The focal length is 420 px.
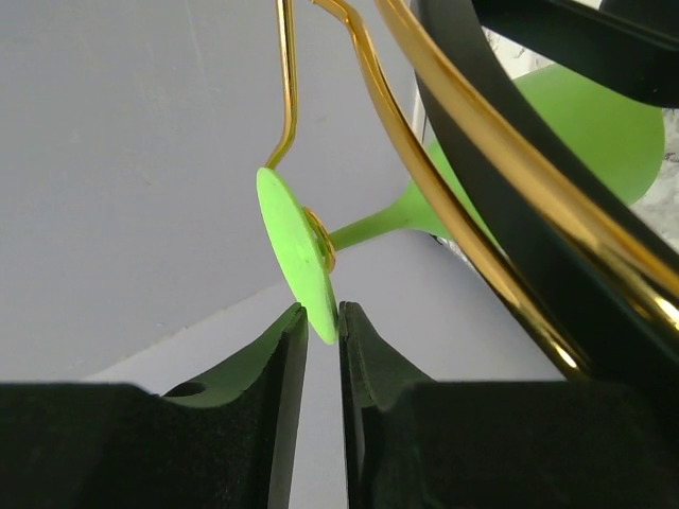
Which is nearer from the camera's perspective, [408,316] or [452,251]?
[408,316]

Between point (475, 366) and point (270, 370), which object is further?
point (475, 366)

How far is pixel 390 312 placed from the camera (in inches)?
21.16

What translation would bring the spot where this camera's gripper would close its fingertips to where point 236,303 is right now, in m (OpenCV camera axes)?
(-0.136, 0.040, 0.404)

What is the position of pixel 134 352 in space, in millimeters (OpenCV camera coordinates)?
(-256, 113, 505)

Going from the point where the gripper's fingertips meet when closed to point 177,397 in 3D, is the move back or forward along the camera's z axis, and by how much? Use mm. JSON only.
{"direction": "back", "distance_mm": 83}

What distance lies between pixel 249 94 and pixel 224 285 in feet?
0.783

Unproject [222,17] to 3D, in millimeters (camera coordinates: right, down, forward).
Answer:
(-98, -196, 333)

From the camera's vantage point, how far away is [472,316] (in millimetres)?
529

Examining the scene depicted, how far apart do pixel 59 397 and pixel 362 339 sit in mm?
77

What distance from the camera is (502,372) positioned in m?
0.476

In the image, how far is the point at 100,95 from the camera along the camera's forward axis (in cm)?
32.2

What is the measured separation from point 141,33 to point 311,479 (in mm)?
416

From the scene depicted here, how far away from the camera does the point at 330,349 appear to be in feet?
1.653

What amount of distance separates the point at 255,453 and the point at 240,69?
375mm

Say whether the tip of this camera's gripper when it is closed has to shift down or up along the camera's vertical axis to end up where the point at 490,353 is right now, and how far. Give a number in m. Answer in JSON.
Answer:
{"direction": "down", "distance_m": 0.093}

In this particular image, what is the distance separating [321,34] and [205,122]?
136 mm

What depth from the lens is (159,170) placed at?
1.264 feet

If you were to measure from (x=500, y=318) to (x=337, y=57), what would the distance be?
0.360 m

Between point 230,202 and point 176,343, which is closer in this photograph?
point 230,202

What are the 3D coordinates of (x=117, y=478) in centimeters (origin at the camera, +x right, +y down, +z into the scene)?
(-1.6, 1.6, 3.0)

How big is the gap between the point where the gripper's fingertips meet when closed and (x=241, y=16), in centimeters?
30.0

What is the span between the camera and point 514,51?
14.03 inches

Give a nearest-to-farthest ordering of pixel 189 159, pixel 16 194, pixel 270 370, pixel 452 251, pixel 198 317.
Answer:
pixel 270 370 → pixel 16 194 → pixel 189 159 → pixel 198 317 → pixel 452 251

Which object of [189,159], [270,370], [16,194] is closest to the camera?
[270,370]

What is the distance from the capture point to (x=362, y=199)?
1.854ft

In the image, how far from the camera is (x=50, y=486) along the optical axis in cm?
2.9
